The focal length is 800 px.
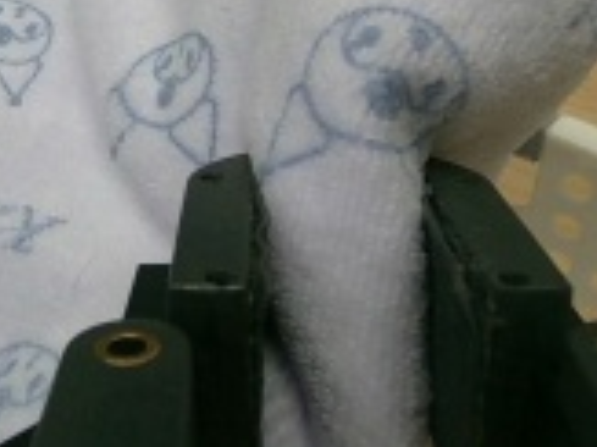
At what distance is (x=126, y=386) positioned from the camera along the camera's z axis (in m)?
0.064

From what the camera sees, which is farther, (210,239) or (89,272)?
(89,272)

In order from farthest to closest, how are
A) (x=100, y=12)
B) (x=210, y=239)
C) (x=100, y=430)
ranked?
(x=100, y=12) > (x=210, y=239) > (x=100, y=430)

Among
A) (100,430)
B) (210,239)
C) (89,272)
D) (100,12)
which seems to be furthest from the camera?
(100,12)

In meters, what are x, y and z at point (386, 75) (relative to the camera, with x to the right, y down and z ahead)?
(0.010, -0.017, 0.091)

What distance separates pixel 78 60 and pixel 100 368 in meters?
0.079

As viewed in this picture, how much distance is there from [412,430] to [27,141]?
0.073 metres

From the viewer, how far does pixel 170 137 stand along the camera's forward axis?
11.3 cm

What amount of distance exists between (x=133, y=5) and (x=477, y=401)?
0.089m

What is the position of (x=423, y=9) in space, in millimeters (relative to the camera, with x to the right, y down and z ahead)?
(14, -25, 92)

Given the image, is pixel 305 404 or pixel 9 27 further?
pixel 9 27

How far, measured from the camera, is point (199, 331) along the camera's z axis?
0.248 feet

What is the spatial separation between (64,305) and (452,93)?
0.179ft

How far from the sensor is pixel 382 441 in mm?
88

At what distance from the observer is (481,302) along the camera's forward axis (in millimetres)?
77

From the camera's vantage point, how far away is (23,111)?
0.126 metres

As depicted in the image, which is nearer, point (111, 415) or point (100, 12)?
point (111, 415)

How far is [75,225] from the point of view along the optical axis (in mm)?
111

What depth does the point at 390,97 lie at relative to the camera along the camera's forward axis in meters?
0.091

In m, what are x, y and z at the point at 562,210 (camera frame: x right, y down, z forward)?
(0.077, -0.004, 0.239)

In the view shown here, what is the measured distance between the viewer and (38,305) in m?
0.101

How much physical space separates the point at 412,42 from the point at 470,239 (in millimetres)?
24
